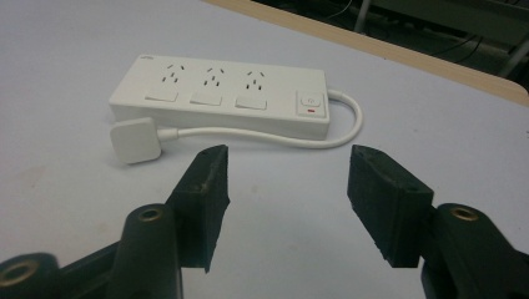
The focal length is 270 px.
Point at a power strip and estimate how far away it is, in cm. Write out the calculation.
Pixel: (190, 92)
Edge pixels: (119, 86), (327, 106)
Size in pixels = sqrt((327 - 119)**2 + (106 - 86)**2) = 209 px
True size ~ 21.0 cm
Distance from the camera = focal length * true size / size in pixels = 270 * 21.0 / 209 = 27.1 cm
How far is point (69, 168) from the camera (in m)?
0.235
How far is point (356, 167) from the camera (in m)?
0.093
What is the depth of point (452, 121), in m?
0.298
